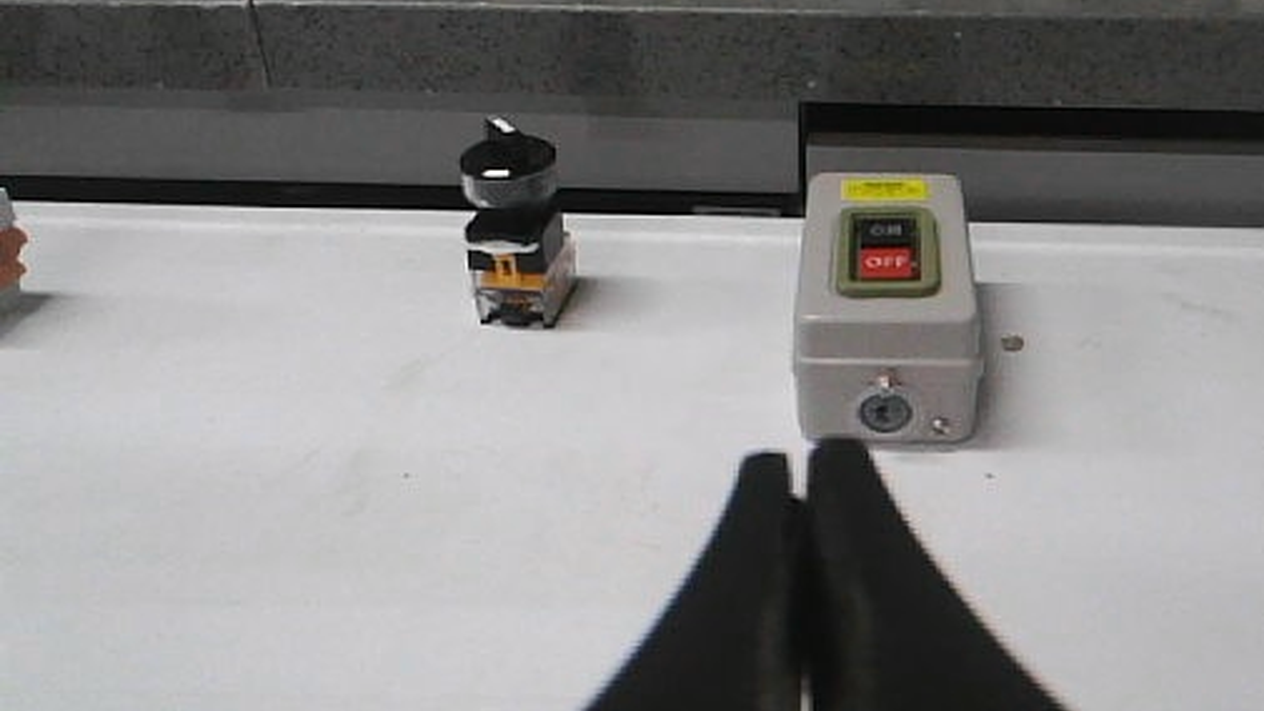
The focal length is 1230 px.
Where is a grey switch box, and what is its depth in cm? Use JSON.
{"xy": [887, 306], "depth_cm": 38.3}
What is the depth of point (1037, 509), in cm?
37.4
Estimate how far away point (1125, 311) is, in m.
0.469
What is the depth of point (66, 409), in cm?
42.2
